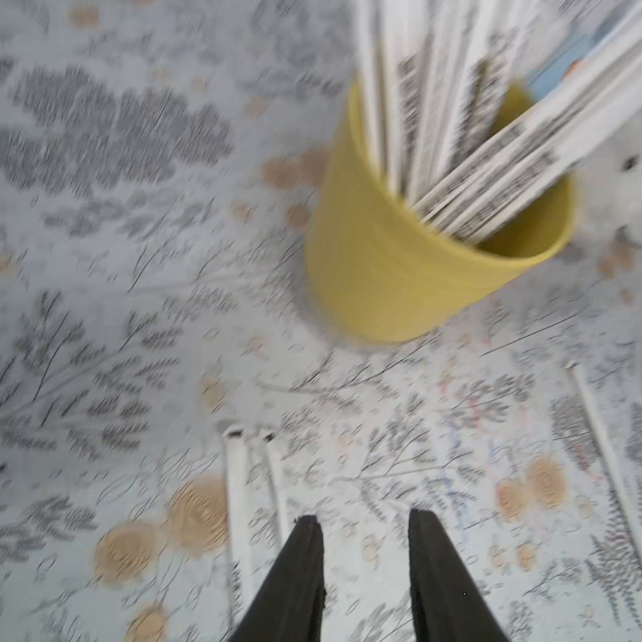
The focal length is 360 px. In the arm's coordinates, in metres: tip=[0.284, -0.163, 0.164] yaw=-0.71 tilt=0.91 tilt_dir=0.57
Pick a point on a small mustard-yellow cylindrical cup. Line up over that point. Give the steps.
Small mustard-yellow cylindrical cup: at (393, 277)
Spot straight below the gripper: (280, 500)
Gap right in the image: about 0.026 m
Gap up in the image: about 0.091 m
Image right, in the arm's axes = (cos(yaw), sin(yaw)) = (cos(-0.71), sin(-0.71)) = (0.758, -0.652)
Image up, in the arm's axes = (-sin(yaw), cos(yaw)) = (0.652, 0.758)
Move = gap right * image right + gap up * image up = 0.026 * (0.758, -0.652) + 0.091 * (0.652, 0.758) = (0.079, 0.052) m
Goal = tip + move = (0.284, -0.163) + (0.079, 0.052) = (0.363, -0.111) m
Length of the move = sqrt(0.079^2 + 0.052^2) = 0.095 m
Lined up before the move (within 0.02 m)? 0.095 >= 0.02, so no
